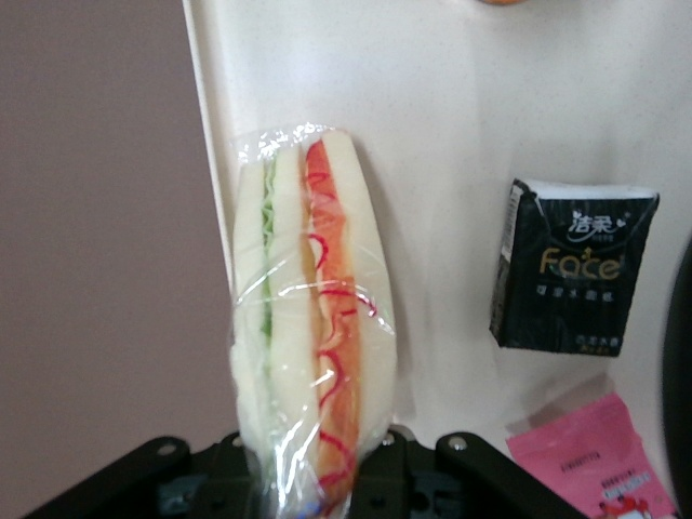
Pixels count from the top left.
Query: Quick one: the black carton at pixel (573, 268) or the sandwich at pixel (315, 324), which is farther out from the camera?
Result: The black carton is further away.
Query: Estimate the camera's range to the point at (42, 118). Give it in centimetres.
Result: It's about 20.6 centimetres away.
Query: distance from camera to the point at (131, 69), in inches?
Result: Approximately 7.7 inches.
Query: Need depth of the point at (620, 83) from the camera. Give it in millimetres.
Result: 175 millimetres from the camera.
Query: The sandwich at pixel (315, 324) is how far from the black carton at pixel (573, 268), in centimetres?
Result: Straight line: 11.3 centimetres.
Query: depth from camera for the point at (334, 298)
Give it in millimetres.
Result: It's roughly 125 millimetres from the lens.
